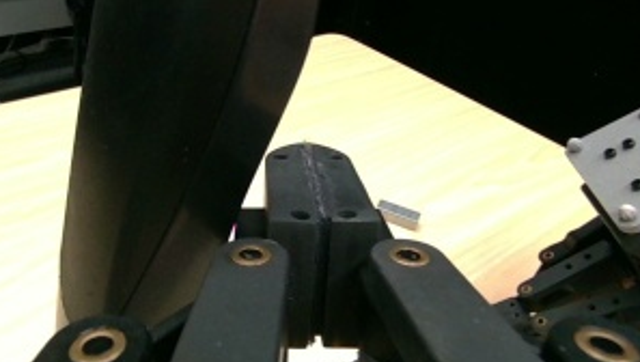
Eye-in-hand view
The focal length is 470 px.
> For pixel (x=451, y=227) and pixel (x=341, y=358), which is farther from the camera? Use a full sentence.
Between pixel (x=451, y=227) and pixel (x=341, y=358), the one lying at greater depth is pixel (x=451, y=227).
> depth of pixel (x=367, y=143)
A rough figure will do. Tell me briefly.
From the lens, pixel (x=367, y=143) is about 471 mm away.
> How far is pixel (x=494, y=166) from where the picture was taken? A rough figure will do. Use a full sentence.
The estimated depth of pixel (x=494, y=166) from the camera is 468 mm.
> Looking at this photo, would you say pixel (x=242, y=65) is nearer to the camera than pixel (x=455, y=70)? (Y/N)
Y
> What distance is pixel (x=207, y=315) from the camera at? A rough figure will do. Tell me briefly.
The photo places pixel (x=207, y=315) at a depth of 61 mm.
